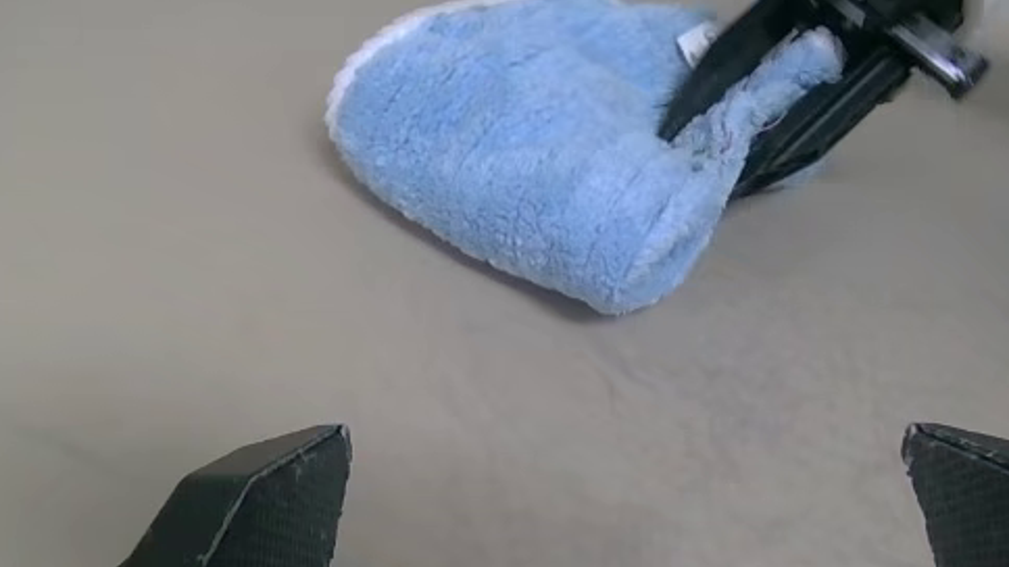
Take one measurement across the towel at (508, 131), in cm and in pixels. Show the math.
Actual span ≈ 12.4 cm
Endpoints: (329, 95), (736, 177)
Apparent span = √((736 - 329)² + (177 - 95)²) = 415 px
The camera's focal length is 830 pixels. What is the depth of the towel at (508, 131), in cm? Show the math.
Distance from the camera = focal length · actual span / apparent span = 830 · 12.4 / 415 = 24.8 cm
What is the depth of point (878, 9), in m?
0.252
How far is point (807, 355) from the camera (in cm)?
24.2
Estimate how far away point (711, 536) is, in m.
0.194
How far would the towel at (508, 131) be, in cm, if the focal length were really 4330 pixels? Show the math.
Distance from the camera = focal length · actual span / apparent span = 4330 · 12.4 / 415 = 129.4 cm
